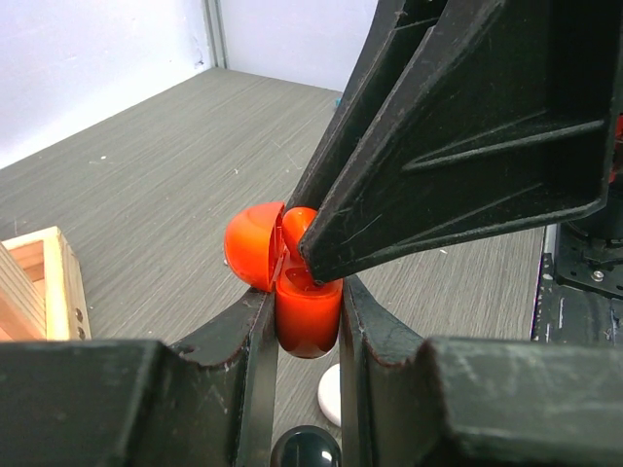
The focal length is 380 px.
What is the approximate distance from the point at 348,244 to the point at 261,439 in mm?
53

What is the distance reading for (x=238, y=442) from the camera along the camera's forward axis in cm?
7.1

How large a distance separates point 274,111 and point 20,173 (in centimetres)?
39.9

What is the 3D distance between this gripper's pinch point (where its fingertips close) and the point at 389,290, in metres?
0.24

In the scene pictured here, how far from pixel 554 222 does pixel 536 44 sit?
0.04 metres

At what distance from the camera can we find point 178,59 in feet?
2.64

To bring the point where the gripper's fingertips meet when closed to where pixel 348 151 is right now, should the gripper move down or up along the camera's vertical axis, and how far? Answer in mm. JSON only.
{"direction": "up", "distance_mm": 41}

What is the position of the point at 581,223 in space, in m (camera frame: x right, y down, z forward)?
(0.291, -0.012, 0.407)

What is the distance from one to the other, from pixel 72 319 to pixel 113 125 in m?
0.46

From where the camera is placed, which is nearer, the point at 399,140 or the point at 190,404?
the point at 190,404

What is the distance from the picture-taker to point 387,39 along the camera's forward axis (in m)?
0.10

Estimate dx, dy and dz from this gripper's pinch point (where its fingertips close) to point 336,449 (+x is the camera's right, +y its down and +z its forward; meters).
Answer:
(0.019, 0.126, 0.103)

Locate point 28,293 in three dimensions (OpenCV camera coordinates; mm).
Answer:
(-208, 43, 277)

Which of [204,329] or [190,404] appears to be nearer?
[190,404]

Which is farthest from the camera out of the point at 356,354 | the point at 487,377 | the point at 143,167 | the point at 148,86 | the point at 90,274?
the point at 148,86

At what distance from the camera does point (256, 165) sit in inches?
21.55

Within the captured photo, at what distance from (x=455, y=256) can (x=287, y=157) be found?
28.0 centimetres

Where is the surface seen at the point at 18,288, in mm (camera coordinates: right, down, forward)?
(-204, 37, 263)

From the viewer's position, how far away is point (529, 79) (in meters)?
0.09

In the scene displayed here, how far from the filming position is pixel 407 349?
7.4cm

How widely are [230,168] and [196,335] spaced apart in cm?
48.0

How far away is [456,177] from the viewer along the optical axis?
9.9 centimetres

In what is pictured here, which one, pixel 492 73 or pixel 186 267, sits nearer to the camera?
pixel 492 73

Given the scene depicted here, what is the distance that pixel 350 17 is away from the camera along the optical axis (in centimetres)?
69.9

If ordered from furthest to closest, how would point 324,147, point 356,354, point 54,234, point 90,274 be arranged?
point 90,274 > point 54,234 > point 324,147 > point 356,354

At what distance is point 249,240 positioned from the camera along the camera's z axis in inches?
4.31

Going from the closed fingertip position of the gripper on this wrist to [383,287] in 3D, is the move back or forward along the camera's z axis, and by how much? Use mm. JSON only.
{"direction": "forward", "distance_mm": 229}
